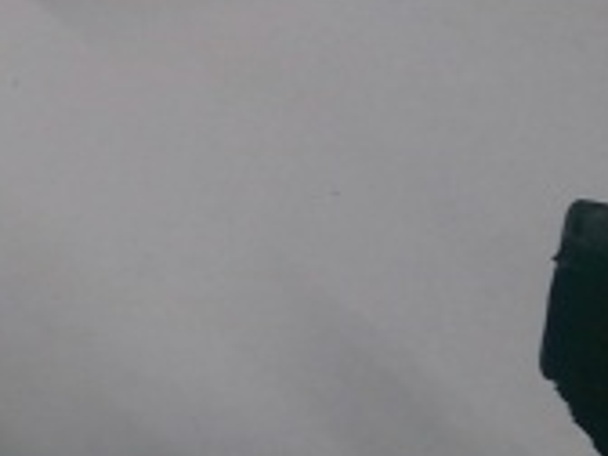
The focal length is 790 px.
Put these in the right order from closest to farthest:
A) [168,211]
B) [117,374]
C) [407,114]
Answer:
[117,374] → [168,211] → [407,114]

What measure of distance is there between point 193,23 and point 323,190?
0.058 m

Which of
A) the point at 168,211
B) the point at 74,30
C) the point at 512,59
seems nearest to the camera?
the point at 168,211

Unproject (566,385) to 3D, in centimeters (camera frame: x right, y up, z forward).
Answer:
(2.8, -1.8, 9.8)

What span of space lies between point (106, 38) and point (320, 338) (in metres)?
0.087

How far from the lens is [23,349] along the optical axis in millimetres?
123

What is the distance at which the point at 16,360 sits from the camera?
12.1 centimetres

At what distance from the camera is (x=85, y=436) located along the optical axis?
11.9 cm

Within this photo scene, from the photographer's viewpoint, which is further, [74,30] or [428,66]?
[428,66]

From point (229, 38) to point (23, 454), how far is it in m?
0.123

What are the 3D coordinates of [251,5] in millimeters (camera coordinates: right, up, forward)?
(-14, 61, 214)

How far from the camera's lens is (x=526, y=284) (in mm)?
187

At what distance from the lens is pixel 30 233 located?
137 mm

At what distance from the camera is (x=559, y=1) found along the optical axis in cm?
29.0

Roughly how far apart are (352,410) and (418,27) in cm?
13.6

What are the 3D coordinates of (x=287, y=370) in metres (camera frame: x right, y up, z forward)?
(-0.004, -0.025, 0.144)

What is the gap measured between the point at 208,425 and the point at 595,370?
0.201 ft

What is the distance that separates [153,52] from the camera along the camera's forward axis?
0.185 meters

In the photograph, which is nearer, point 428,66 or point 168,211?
point 168,211

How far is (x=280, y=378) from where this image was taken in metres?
0.143

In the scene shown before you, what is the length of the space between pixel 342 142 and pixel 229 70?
0.106ft

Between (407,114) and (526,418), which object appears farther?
(407,114)

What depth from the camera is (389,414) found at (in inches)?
5.84
